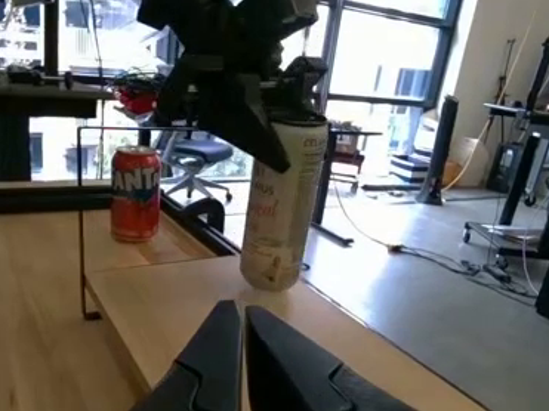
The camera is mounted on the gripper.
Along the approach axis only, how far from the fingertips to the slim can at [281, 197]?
28.3 centimeters

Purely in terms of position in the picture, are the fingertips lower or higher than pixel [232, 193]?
lower

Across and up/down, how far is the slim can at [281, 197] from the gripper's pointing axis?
right: 5.0 centimeters, down: 4.8 centimeters

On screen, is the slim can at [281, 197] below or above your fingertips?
above

